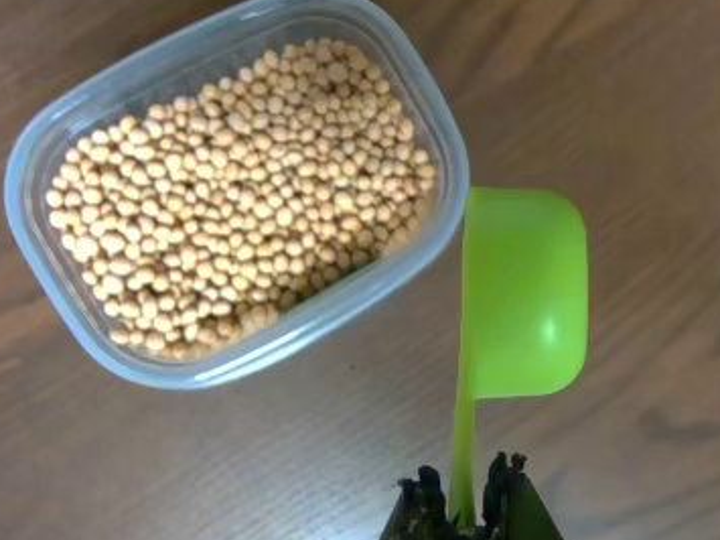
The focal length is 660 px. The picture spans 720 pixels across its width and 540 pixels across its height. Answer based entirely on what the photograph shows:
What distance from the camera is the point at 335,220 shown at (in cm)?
27.8

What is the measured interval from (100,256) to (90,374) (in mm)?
84

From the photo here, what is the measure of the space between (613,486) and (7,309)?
11.89 inches

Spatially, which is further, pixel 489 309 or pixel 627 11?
pixel 627 11

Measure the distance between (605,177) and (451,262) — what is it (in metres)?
0.09

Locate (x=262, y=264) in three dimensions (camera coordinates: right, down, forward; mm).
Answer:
(-37, -2, 270)

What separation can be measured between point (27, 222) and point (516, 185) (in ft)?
0.69

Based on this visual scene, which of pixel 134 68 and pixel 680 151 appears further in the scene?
pixel 680 151

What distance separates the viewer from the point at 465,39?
0.33 m

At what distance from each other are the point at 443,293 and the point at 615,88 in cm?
13.8

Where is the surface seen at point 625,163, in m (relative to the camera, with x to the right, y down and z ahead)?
(0.137, -0.055, 0.326)

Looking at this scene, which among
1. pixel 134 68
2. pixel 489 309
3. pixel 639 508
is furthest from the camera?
pixel 639 508

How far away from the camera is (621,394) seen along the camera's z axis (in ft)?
1.05

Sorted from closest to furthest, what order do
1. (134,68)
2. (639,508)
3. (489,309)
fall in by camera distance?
(489,309) < (134,68) < (639,508)

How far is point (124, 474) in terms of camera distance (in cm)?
31.6

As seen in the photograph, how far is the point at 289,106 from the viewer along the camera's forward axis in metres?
0.28

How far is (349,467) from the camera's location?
318 mm

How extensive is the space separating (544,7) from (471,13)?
0.125ft

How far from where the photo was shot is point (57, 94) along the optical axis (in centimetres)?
32.4

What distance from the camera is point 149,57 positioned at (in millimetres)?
252

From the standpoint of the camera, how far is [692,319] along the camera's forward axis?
323mm

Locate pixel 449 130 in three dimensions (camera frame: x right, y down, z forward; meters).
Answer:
(0.035, -0.053, 0.250)

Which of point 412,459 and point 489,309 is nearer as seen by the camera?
point 489,309
